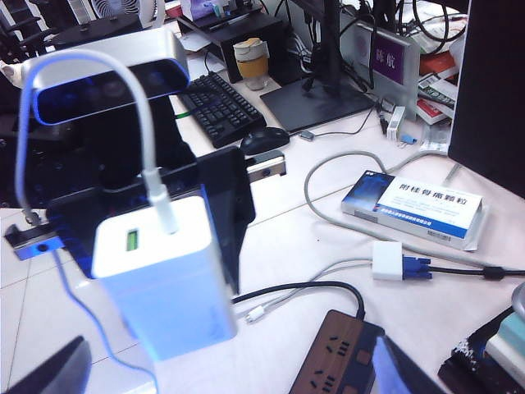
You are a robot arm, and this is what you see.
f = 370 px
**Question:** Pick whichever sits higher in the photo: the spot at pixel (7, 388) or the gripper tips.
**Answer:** The gripper tips

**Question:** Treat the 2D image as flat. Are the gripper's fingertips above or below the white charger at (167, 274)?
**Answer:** Below

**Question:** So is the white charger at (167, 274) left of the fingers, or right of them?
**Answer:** Left

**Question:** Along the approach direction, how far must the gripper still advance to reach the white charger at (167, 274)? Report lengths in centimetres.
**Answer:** 4.4 centimetres

